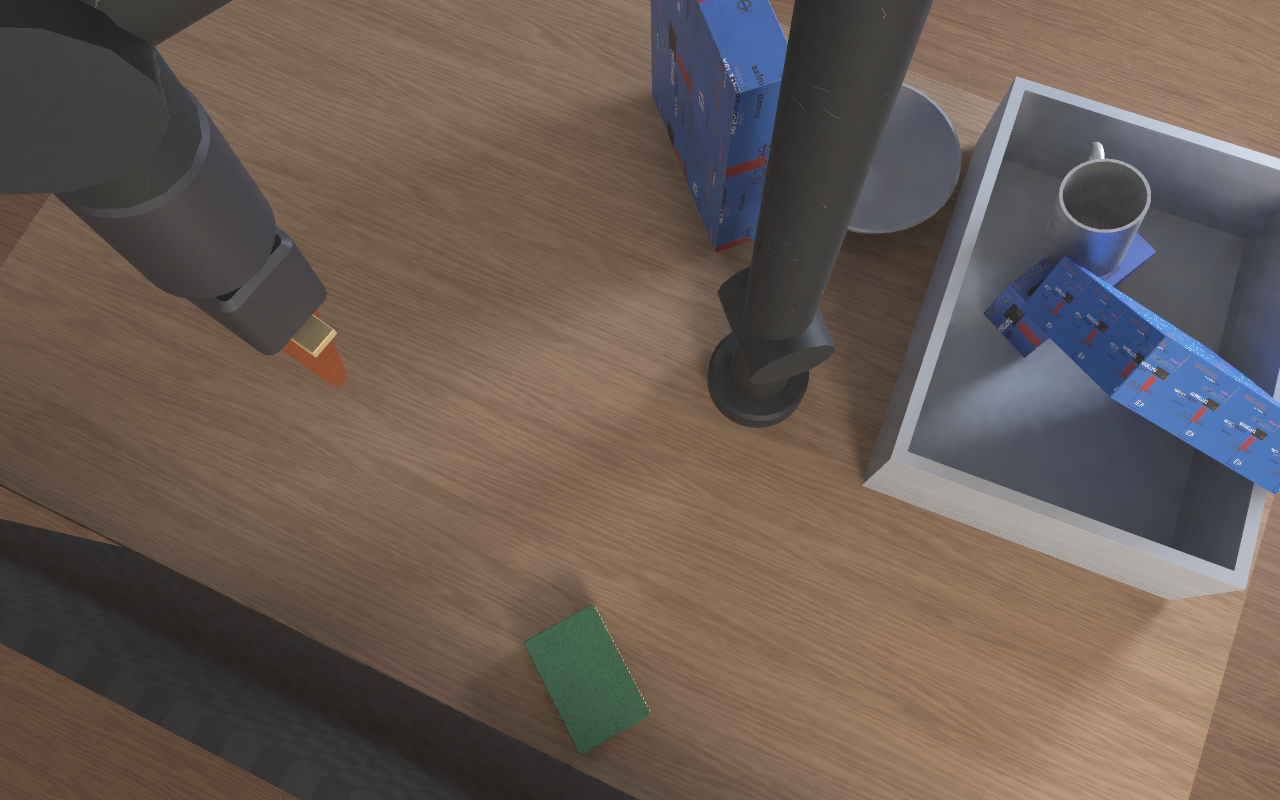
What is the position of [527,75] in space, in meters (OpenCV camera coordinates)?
(-0.125, -0.361, 1.058)

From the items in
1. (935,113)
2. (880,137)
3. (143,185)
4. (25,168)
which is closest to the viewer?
(25,168)

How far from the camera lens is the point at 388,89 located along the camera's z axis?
1057 mm

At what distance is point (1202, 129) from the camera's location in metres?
1.989

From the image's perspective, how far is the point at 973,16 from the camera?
2076 millimetres

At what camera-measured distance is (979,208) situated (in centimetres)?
87.1

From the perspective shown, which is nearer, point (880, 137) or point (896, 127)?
point (880, 137)

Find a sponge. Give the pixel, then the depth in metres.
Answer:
[587,679], 0.853 metres

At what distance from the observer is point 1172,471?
0.919m

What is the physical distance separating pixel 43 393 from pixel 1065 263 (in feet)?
3.275

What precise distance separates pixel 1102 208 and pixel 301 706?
2.933 feet

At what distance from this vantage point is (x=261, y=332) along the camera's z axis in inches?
17.32

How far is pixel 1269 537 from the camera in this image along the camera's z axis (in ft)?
5.762

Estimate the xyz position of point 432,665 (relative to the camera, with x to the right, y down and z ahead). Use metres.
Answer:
(-0.193, 0.247, 0.886)

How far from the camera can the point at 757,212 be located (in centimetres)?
93.5

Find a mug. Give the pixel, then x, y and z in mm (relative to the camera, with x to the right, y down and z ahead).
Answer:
(1097,206), at (429, -182, 893)

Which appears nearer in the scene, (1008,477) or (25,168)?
(25,168)

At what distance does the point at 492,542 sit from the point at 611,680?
17.5 cm

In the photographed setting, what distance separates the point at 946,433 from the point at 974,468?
0.042 meters
